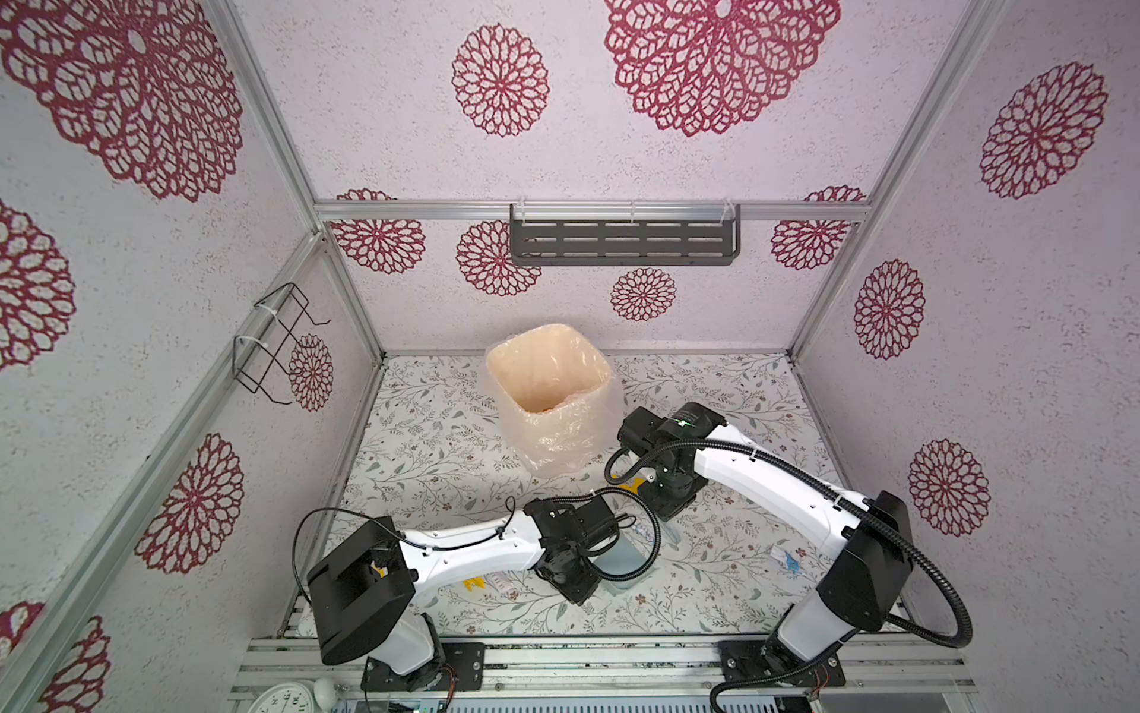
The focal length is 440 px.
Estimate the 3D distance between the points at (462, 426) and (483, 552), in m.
0.608
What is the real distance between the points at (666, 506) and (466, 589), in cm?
41.9
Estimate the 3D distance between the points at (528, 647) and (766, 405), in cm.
79.6
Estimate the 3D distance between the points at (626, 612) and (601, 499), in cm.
29.3
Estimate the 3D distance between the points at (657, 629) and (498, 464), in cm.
46.9
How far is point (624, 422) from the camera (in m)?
0.662
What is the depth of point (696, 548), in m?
0.896
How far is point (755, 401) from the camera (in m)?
1.136
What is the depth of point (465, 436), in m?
1.063
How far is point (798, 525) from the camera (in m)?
0.488
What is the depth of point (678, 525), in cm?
92.7
